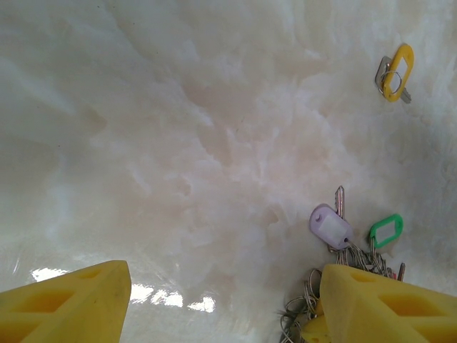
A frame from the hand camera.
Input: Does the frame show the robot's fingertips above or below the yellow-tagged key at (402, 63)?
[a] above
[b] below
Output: b
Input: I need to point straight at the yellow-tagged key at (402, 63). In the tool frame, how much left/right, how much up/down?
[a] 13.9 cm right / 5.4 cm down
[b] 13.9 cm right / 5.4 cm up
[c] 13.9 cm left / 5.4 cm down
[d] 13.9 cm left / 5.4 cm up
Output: b
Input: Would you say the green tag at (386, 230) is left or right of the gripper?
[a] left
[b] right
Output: b
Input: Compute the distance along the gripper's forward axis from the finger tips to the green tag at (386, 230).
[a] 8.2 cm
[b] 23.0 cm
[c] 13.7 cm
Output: c
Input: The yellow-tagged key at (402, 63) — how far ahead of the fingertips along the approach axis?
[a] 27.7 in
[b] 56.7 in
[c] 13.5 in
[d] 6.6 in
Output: d
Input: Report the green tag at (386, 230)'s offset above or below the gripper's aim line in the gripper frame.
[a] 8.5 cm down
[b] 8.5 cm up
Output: a
